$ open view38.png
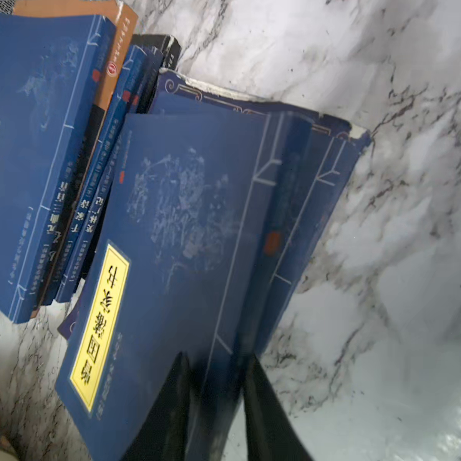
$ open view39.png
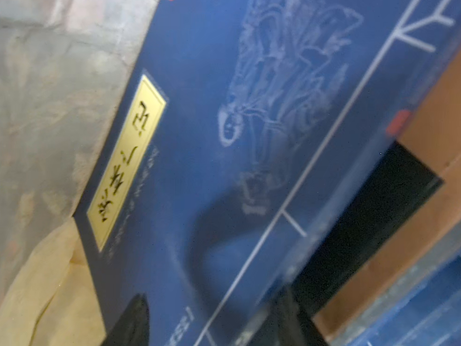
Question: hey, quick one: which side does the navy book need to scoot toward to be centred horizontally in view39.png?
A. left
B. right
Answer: A

